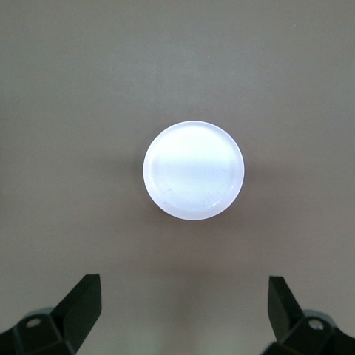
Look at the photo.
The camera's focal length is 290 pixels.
In the approach direction, what's the distance between the fingertips and the pink plate @ [192, 169], in cm? 38.1 cm.
Please check if the fingers are aligned to the pink plate @ [192, 169] within 2 cm. No.
